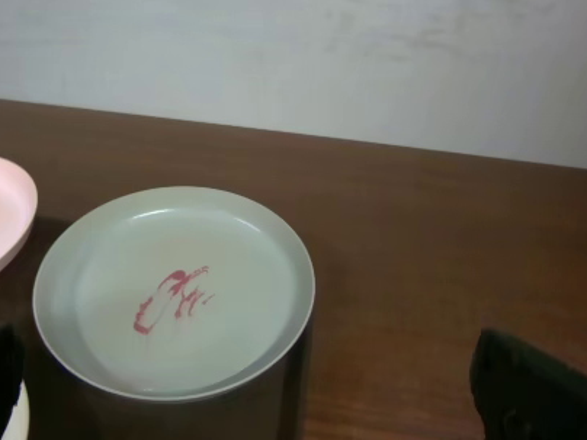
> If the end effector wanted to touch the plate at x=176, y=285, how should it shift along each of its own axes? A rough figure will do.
5 centimeters left, 14 centimeters down, 21 centimeters forward
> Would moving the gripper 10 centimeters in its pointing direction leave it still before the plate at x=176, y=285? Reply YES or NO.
YES
